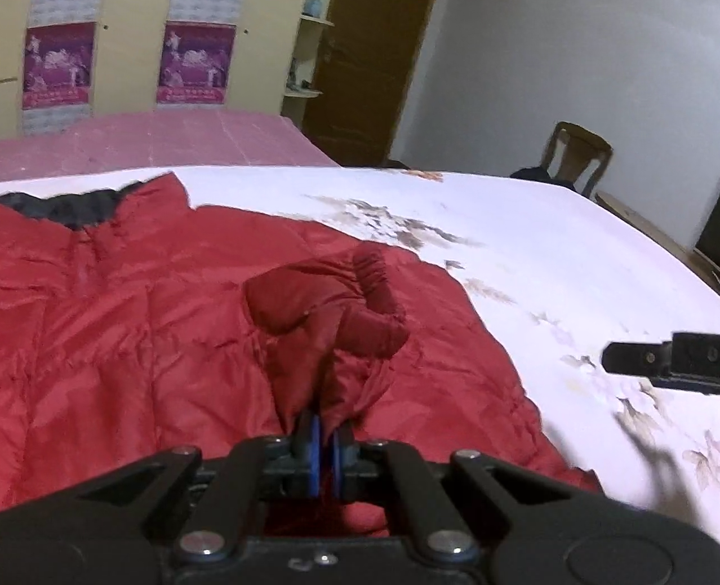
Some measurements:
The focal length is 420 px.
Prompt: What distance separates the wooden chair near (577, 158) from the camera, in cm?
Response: The camera is 185.9 cm from the wooden chair near (577, 158).

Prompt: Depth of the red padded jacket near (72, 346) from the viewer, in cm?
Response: Its depth is about 18.2 cm.

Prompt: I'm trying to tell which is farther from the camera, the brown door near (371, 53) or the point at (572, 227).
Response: I'd go with the brown door near (371, 53).

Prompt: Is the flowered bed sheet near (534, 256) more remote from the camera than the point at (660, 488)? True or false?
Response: True

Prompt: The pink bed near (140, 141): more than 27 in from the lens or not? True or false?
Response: True

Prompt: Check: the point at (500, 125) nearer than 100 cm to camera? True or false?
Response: False

